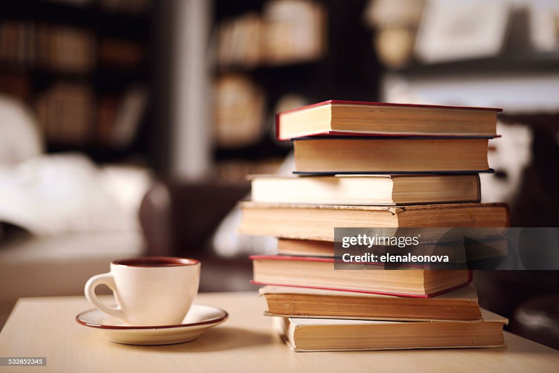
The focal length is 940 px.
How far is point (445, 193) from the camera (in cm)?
89.8
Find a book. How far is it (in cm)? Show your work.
Pixel: (364, 216)
Opposite edges: (241, 221), (507, 214)
Size in pixels = √((507 - 241)² + (221 - 214)²) = 266 px
Real size ≈ 25.5 cm
Depth = focal length × real size / size in pixels = 940 × 25.5 / 266 = 90.1 cm
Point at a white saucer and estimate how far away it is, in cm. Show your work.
Pixel: (158, 332)
Opposite edges: (79, 324), (226, 319)
Size in pixels = √((226 - 79)² + (324 - 319)²) = 147 px
Real size ≈ 13.7 cm
Depth = focal length × real size / size in pixels = 940 × 13.7 / 147 = 87.6 cm
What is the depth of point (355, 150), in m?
0.89
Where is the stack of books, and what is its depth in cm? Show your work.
Pixel: (374, 194)
Opposite edges: (349, 348), (398, 105)
Size in pixels = √((398 - 349)² + (348 - 105)²) = 248 px
Real size ≈ 23.4 cm
Depth = focal length × real size / size in pixels = 940 × 23.4 / 248 = 88.7 cm
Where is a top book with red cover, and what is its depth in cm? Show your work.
Pixel: (385, 120)
Opposite edges: (275, 120), (495, 120)
Size in pixels = 495 - 275 = 220 px
Real size ≈ 20.6 cm
Depth = focal length × real size / size in pixels = 940 × 20.6 / 220 = 88.0 cm
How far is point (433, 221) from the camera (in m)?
0.86
